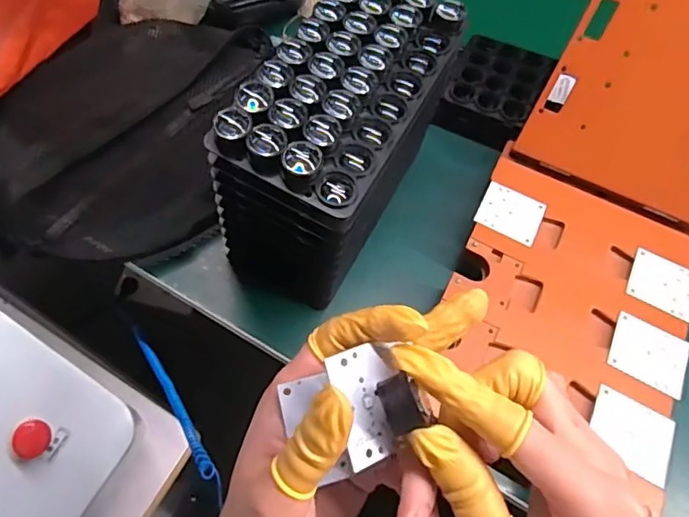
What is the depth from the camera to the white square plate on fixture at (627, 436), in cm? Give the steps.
Edge pixels: (591, 415), (670, 456)
Actual span across the line of sight ≈ 5.8 cm
Apparent span = √((670 − 591)² + (456 − 415)²) = 89 px
Focal length ≈ 520 px
Depth = focal length × actual span ÷ apparent span = 520 × 5.8 ÷ 89 = 33.9 cm
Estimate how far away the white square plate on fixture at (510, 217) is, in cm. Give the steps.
Edge pixels: (481, 200), (539, 227)
Actual span across the line of sight ≈ 5.2 cm
Apparent span = √((539 − 481)² + (227 − 200)²) = 64 px
Depth = focal length × actual span ÷ apparent span = 520 × 5.2 ÷ 64 = 42.2 cm
